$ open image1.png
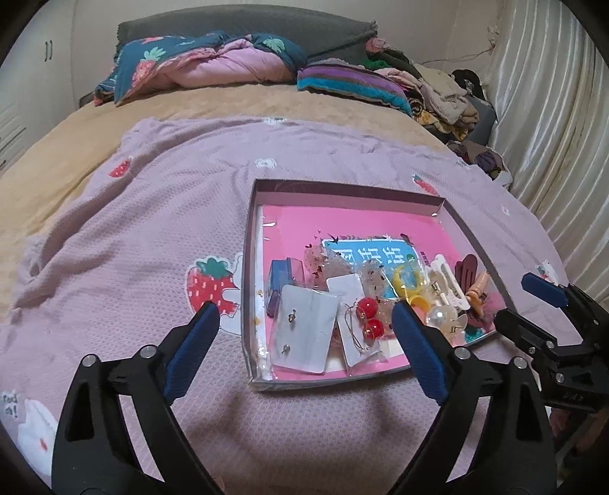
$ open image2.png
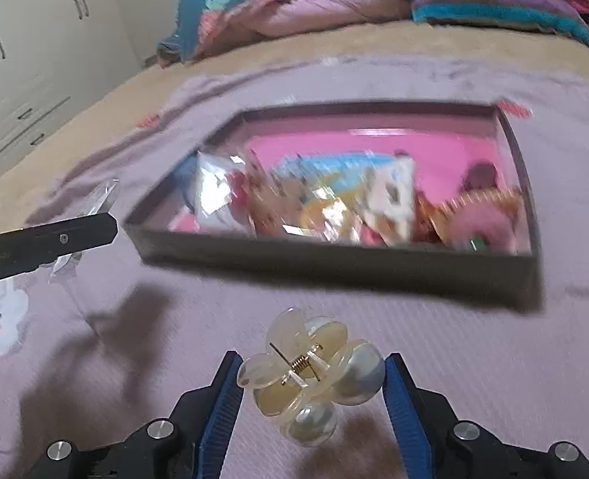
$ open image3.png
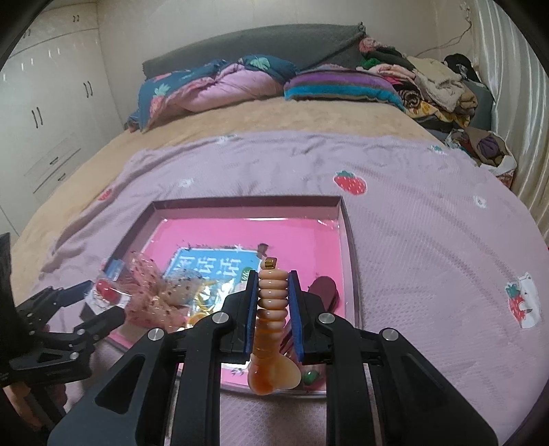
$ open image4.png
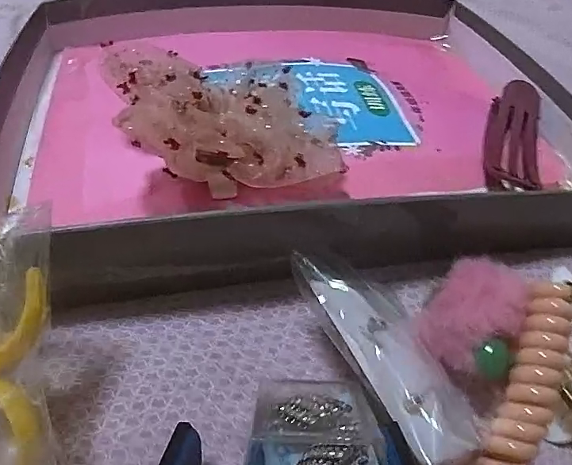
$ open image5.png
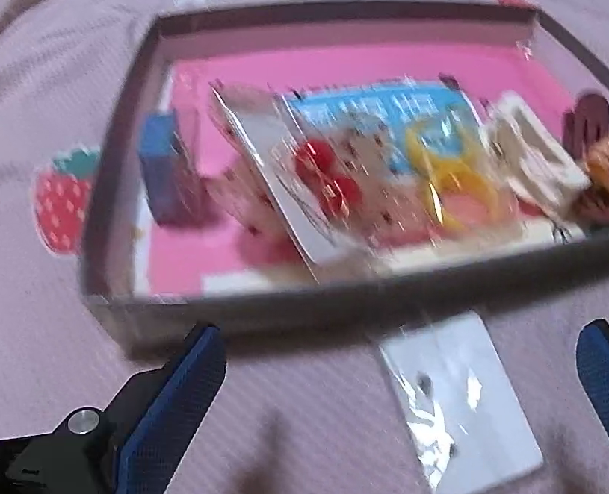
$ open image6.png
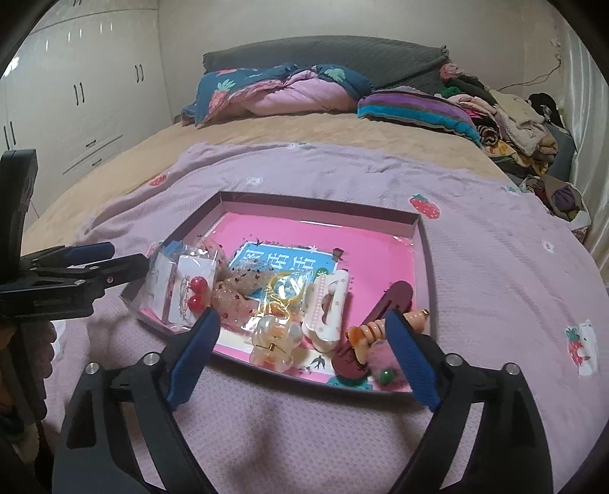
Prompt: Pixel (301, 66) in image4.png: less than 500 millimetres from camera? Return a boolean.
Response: True

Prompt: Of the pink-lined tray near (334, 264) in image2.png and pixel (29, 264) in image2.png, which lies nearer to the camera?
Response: Pixel (29, 264) in image2.png

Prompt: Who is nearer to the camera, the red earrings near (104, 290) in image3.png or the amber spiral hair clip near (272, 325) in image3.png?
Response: The amber spiral hair clip

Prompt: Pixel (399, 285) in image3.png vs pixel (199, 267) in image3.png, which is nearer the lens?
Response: Pixel (399, 285) in image3.png

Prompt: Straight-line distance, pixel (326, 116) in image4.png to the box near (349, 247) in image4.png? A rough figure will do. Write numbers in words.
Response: One hundred seven millimetres

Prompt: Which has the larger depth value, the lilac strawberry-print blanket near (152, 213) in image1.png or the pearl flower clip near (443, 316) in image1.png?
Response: The lilac strawberry-print blanket

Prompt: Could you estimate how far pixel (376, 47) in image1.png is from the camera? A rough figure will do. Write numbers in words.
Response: One thousand three hundred thirty millimetres

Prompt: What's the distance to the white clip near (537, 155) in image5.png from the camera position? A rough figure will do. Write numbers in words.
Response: Two hundred five millimetres

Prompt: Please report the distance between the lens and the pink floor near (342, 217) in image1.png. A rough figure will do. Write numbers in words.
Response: Three hundred eight millimetres

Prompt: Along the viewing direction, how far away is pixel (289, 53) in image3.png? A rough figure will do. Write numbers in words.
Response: One thousand three hundred fifty-seven millimetres

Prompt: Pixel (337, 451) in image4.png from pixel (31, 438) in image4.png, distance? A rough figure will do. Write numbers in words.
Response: Seventy-eight millimetres

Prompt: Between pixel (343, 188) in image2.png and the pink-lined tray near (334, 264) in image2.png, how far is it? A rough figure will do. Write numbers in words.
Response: Eighty-five millimetres

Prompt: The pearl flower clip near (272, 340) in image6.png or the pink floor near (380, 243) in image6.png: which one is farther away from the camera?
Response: The pink floor

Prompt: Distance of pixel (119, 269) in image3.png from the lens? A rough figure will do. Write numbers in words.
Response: Two hundred six millimetres

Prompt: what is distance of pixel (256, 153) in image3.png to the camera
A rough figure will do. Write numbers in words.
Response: Four hundred fifty-five millimetres

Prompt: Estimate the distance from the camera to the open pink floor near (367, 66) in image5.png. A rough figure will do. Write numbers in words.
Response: Two hundred ninety-nine millimetres

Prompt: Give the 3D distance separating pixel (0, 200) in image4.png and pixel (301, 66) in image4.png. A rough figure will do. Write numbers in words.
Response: One hundred eighty-six millimetres

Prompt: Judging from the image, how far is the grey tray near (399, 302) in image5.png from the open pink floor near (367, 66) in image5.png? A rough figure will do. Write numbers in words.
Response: One hundred ninety-six millimetres

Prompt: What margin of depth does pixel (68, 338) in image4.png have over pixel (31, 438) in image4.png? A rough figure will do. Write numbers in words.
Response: Forty-two millimetres

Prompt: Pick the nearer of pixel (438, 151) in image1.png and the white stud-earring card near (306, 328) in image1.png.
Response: The white stud-earring card near (306, 328) in image1.png

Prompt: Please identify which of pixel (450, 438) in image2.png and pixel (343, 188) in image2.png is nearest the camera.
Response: Pixel (450, 438) in image2.png

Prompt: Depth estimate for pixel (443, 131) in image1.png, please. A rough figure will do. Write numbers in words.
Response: One thousand three hundred ninety-nine millimetres

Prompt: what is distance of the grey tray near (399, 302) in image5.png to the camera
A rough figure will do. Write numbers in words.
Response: One hundred seventy millimetres

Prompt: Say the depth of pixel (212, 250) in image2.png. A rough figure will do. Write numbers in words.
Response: Two hundred forty-six millimetres

